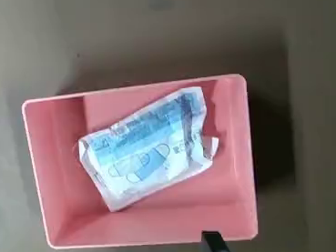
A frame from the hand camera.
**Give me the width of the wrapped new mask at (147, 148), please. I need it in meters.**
approximately 0.14 meters

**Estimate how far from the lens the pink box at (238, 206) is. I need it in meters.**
approximately 0.59 meters

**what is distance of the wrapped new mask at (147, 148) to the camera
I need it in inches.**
approximately 23 inches

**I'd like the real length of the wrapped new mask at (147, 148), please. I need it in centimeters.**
approximately 21 centimeters

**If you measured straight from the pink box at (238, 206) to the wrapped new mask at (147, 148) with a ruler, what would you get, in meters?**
approximately 0.18 meters

